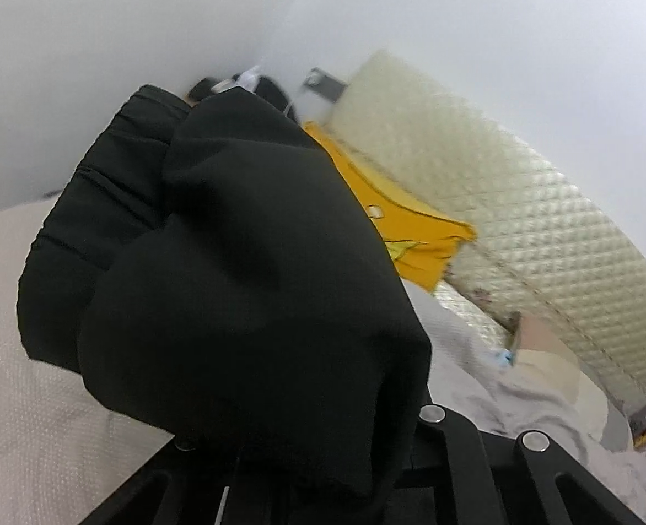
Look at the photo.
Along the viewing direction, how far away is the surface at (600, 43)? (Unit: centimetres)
The surface at (600, 43) sits about 66.3 cm away.
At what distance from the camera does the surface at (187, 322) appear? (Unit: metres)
Close to 0.069 m.
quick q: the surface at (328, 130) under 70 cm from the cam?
no
